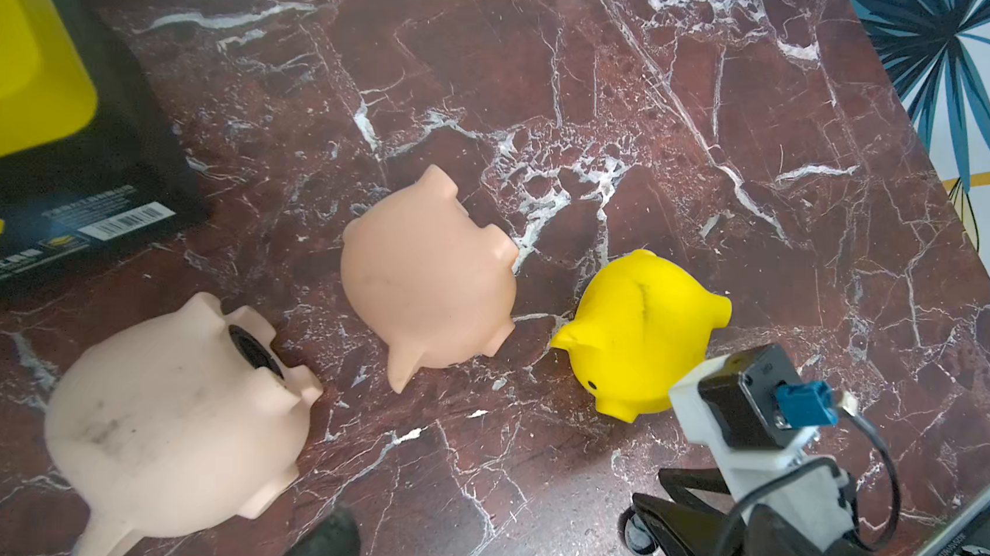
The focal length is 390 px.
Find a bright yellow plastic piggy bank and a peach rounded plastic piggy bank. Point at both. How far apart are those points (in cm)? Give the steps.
Bright yellow plastic piggy bank: pixel (635, 336), depth ≈ 26.2 cm
Peach rounded plastic piggy bank: pixel (179, 409), depth ≈ 19.0 cm
Offset across the image ≈ 23.8 cm
Depth offset = 26.2 - 19.0 = 7.2 cm
Total distance = √(offset across the image² + depth offset²) = √(23.8² + 7.2²) = 24.9 cm
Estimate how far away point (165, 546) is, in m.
0.254
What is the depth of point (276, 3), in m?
0.337
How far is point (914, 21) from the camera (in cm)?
52.8
